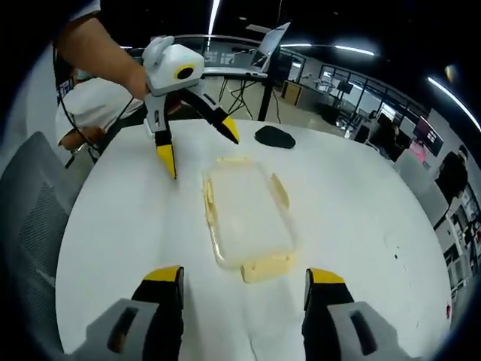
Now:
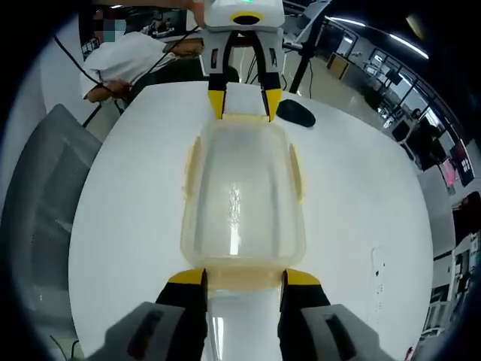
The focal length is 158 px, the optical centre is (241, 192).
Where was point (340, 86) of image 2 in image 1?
[299, 111]
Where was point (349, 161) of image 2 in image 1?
[334, 169]
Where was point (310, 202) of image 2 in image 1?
[317, 213]
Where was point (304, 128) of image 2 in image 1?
[285, 149]
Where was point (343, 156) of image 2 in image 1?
[328, 166]
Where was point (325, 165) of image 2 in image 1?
[316, 177]
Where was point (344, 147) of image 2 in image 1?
[326, 159]
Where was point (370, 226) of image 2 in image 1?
[373, 219]
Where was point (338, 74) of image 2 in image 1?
[293, 100]
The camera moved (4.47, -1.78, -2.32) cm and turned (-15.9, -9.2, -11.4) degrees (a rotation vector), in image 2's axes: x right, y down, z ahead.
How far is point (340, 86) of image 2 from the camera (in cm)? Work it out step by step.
Same point in image 1: (299, 111)
Lens distortion: too large to triangulate
Depth: about 244.9 cm
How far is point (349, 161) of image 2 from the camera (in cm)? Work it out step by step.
Same point in image 1: (334, 169)
Lens distortion: too large to triangulate
Depth: about 30.5 cm
